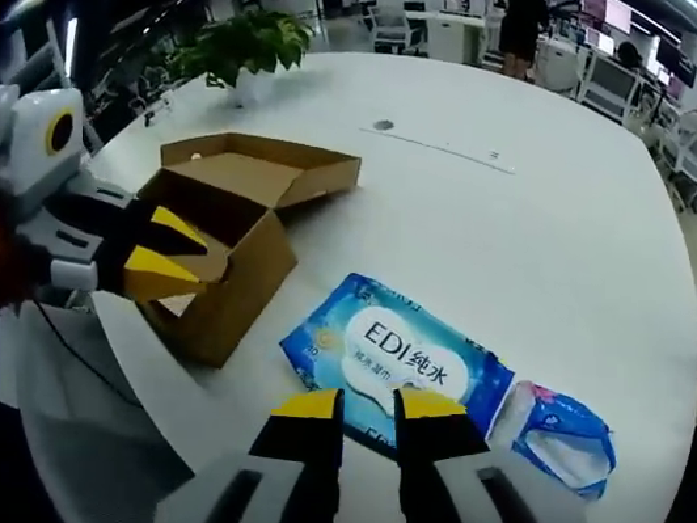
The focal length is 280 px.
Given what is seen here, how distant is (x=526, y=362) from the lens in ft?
0.694

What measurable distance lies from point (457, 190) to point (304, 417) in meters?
0.353

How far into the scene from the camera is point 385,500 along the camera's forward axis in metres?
0.165

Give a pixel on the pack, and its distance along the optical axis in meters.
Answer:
(398, 366), 0.198 meters

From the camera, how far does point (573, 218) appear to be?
29.8 cm

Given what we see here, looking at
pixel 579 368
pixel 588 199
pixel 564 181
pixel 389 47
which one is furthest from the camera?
pixel 389 47

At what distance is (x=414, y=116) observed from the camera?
492 millimetres

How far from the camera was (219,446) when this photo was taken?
207mm

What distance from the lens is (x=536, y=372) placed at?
20.3cm

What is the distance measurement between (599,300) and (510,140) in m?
0.335

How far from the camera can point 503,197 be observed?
1.100 feet

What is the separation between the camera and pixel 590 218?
293 mm

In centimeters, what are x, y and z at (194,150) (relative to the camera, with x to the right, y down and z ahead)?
(-27.7, -19.9, 40.9)

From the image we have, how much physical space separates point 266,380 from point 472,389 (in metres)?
0.188

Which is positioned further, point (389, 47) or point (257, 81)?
point (389, 47)

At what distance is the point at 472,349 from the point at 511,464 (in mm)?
170

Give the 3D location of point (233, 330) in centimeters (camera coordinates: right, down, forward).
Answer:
(-11.7, 6.9, 25.7)

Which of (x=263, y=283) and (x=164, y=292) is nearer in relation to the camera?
(x=164, y=292)

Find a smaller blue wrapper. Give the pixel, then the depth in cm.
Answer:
[565,441], 12.4 cm
